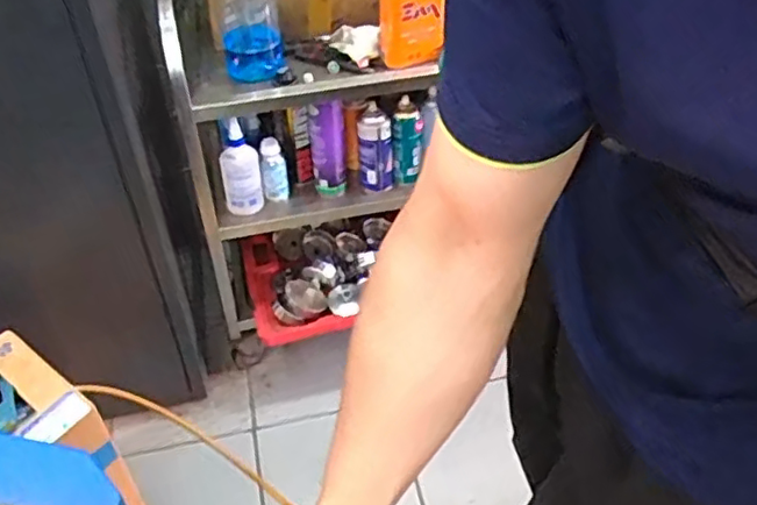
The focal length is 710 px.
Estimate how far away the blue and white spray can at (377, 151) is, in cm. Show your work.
Endpoints: (373, 100), (377, 191)
Actual size: about 18.0 cm
Apparent size = sqrt((377 - 373)^2 + (191 - 100)^2) = 91 px
Distance = focal length * actual size / apparent size = 710 * 18.0 / 91 = 140.4 cm
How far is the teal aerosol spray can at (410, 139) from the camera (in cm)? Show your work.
Endpoints: (406, 93), (408, 185)
Actual size: about 18.0 cm
Apparent size = sqrt((408 - 406)^2 + (185 - 93)^2) = 92 px
Distance = focal length * actual size / apparent size = 710 * 18.0 / 92 = 138.9 cm
